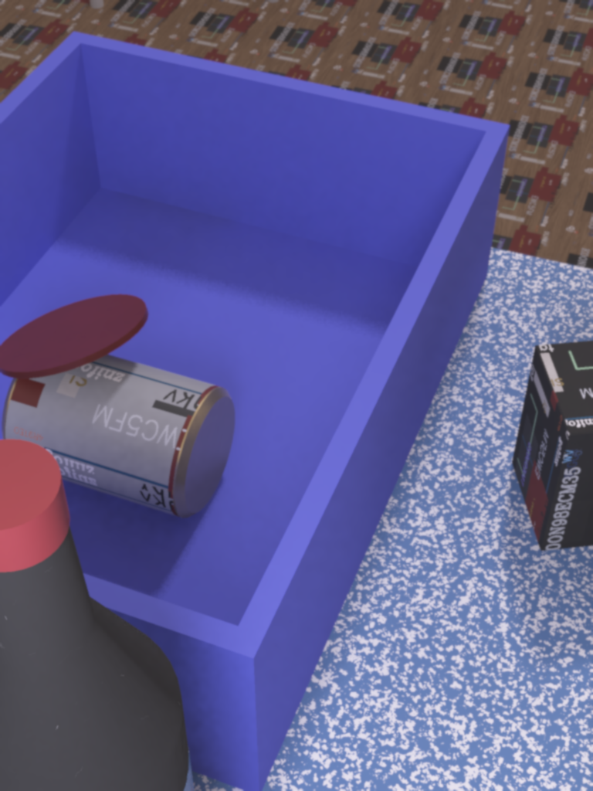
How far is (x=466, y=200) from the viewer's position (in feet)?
2.24

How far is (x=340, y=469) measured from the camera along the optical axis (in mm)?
546

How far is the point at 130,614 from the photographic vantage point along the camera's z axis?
19.36 inches

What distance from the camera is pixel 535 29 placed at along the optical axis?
2544 mm

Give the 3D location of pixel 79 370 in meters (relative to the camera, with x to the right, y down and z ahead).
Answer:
(-0.116, -0.013, 0.650)

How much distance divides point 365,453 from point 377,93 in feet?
6.23

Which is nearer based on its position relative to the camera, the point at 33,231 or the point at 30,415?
the point at 30,415

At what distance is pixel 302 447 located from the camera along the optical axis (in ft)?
2.33

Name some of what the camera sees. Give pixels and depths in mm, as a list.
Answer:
- can (128,431): 630 mm

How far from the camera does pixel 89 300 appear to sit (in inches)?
27.30

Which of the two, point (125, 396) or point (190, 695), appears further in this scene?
point (125, 396)

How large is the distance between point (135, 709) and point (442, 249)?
0.36 m

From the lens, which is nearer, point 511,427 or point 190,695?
point 190,695

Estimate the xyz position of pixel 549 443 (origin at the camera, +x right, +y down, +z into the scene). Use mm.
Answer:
(131, 25, 627)

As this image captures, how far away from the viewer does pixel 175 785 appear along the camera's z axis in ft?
1.29

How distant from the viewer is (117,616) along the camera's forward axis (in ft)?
1.25

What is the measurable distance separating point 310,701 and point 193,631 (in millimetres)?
135

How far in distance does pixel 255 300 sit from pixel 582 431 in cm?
27.8
